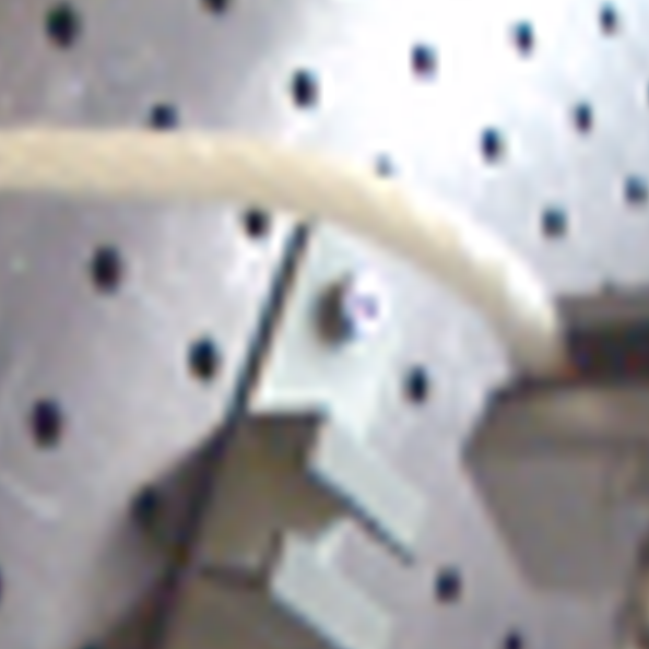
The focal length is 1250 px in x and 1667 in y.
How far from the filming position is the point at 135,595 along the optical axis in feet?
0.748

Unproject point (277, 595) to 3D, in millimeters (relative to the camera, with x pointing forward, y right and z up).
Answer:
(215, -8, -36)

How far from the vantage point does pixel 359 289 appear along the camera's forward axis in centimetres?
25.4

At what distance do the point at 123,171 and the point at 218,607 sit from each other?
0.103 metres

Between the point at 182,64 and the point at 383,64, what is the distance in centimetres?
5.1

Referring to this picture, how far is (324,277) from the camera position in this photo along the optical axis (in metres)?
0.254

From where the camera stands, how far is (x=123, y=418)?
0.228 meters

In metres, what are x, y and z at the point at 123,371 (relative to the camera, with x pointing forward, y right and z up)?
(0.229, -0.037, -0.007)

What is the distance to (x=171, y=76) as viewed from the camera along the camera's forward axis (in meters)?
0.237

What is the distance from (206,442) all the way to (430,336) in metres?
0.061

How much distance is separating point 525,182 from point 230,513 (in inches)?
4.13

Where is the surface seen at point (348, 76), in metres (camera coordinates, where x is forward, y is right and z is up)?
(0.265, 0.005, 0.040)

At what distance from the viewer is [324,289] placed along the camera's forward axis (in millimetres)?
254

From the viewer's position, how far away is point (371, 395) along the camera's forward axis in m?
0.259

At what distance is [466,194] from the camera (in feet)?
0.935

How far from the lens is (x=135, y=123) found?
0.232 m

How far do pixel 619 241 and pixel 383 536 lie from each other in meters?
0.117
